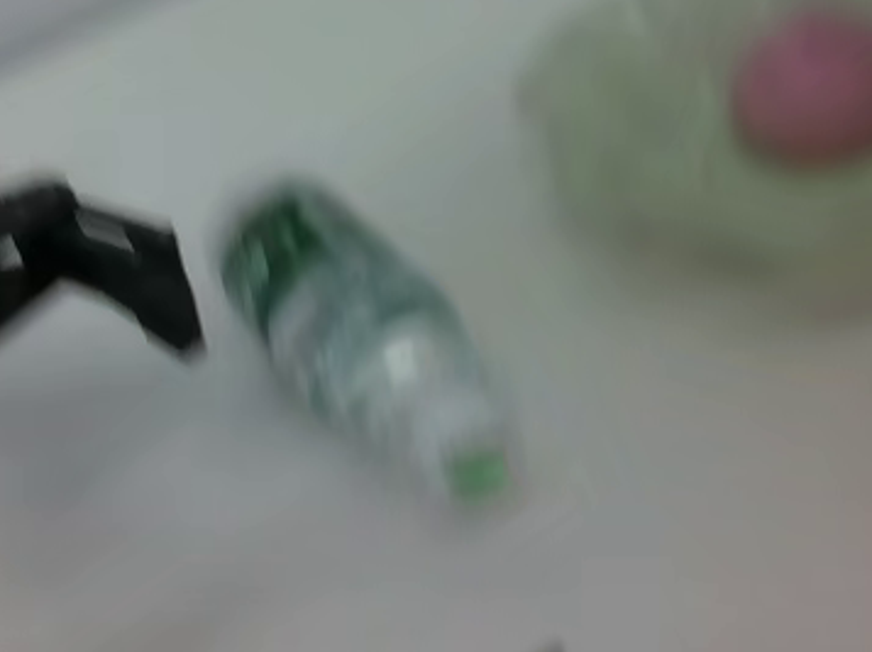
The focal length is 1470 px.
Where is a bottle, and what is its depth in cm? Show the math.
Pixel: (360, 335)
Opposite edges: (319, 410), (432, 282)
Size in pixels = sqrt((432 - 319)^2 + (410 - 282)^2) = 171 px
True size: about 5.6 cm
Distance = focal length * true size / size in pixels = 1470 * 5.6 / 171 = 48.1 cm
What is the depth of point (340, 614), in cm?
43.5
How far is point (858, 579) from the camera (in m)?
0.387
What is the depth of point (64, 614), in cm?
47.2
